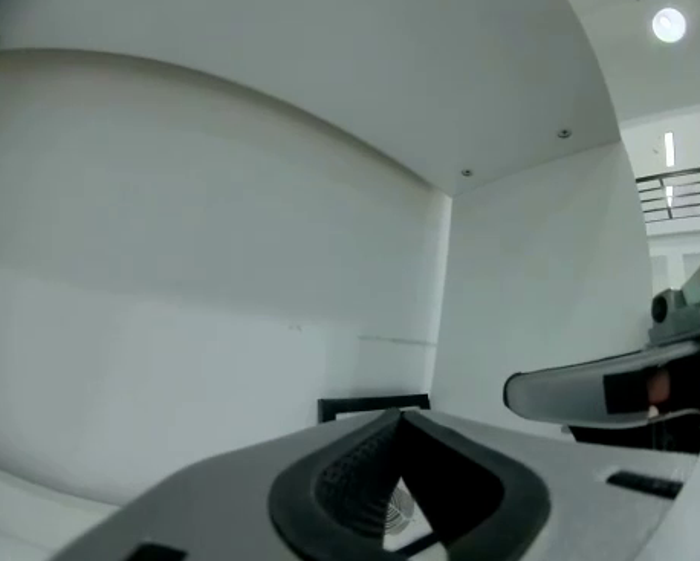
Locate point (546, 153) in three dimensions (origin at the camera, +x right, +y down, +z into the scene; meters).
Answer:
(0.210, -0.151, 0.185)

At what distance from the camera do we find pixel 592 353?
124 mm

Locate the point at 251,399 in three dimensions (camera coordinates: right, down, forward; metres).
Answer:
(-0.098, 0.110, 0.203)

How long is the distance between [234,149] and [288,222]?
0.310ft

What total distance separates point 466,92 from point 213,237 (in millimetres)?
265

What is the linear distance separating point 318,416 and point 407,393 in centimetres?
12.1

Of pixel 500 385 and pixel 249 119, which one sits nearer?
pixel 500 385

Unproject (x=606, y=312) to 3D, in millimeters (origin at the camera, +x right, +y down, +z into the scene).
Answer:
(214, 23, 121)

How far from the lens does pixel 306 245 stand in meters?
0.245

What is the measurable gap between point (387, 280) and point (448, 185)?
17.0 centimetres

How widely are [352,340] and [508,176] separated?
28.5 centimetres

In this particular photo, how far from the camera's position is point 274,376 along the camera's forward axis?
0.216m

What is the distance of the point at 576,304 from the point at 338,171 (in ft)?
0.951

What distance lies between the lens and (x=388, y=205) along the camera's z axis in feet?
0.965

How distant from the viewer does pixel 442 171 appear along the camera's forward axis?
283 millimetres

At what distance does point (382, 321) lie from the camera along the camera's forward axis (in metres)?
0.275

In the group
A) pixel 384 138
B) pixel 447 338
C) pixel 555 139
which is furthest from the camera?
pixel 447 338

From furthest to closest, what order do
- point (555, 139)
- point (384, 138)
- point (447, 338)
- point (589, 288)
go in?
point (447, 338) > point (384, 138) > point (555, 139) > point (589, 288)

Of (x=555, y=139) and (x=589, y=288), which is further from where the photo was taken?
(x=555, y=139)

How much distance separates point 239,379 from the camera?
0.662ft

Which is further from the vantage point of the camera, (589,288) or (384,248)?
(384,248)

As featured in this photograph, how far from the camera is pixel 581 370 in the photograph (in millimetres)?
69

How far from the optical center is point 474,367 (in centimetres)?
23.4
